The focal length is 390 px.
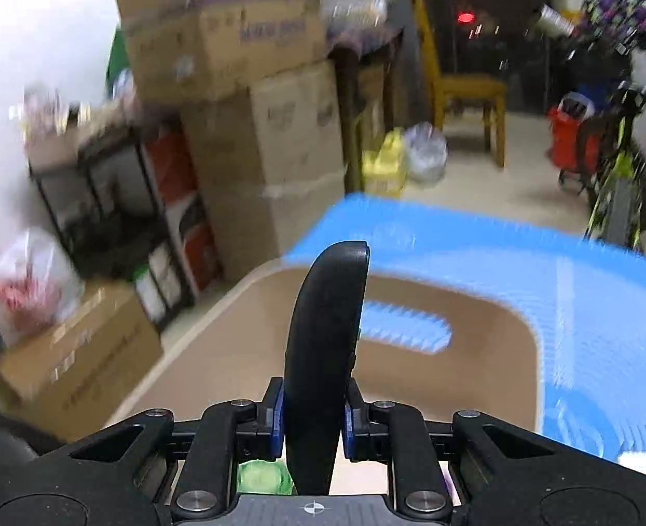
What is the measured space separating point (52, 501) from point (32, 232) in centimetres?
100.4

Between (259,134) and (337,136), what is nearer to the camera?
(259,134)

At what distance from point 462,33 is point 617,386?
9.659 ft

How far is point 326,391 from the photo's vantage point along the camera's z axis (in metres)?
0.099

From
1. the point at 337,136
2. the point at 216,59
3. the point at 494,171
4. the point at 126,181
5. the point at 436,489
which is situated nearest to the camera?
the point at 436,489

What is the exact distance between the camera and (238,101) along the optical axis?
80.9cm

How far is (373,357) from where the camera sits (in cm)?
30.1

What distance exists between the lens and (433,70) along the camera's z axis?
1.656 meters

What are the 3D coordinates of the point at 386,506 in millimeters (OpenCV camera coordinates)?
(11, 39, 54)

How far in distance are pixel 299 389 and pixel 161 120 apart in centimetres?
100.9

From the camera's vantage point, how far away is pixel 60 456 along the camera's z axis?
0.057m

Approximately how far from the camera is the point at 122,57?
0.980 m

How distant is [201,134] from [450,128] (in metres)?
1.911

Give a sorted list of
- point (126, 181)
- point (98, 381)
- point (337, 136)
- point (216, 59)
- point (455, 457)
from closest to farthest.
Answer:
point (455, 457), point (216, 59), point (98, 381), point (126, 181), point (337, 136)

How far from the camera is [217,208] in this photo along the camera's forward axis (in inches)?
41.27

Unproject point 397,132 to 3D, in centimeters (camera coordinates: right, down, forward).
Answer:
(33.2, -59.0, 166.2)

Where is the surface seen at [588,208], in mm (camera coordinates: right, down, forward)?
(1186, -274, 1440)

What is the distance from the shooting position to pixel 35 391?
0.625m

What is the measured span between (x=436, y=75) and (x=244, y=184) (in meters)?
1.247

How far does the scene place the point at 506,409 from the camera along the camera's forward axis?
217 mm

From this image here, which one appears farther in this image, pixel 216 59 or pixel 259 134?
pixel 259 134

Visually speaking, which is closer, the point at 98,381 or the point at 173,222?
the point at 98,381

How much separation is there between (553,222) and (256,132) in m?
1.199
